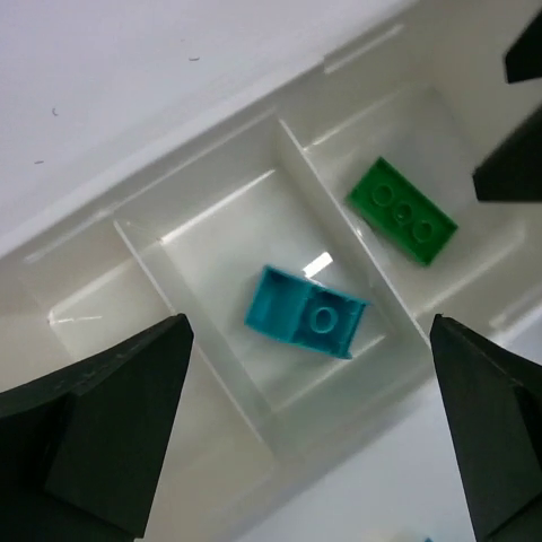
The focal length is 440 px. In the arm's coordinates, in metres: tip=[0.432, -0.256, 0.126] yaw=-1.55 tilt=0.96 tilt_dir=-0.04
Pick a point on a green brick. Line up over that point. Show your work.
Green brick: at (388, 202)
Where the gripper would land: (303, 321)
Gap right in the image ≈ 0.049 m
Gap up in the image ≈ 0.066 m
Image right, in the arm's axes = (cos(yaw), sin(yaw)) = (cos(-1.55), sin(-1.55)) = (0.021, -1.000)
Image up, in the arm's axes = (-sin(yaw), cos(yaw)) = (1.000, 0.021)
Move = gap right × image right + gap up × image up = 0.049 × (0.021, -1.000) + 0.066 × (1.000, 0.021) = (0.067, -0.048) m
New position = tip + move = (0.432, -0.256) + (0.067, -0.048) = (0.499, -0.304) m
Length of the move = √(0.067² + (-0.048)²) = 0.082 m
Already lined up (within 0.02 m)? 0.082 ≥ 0.02, so no
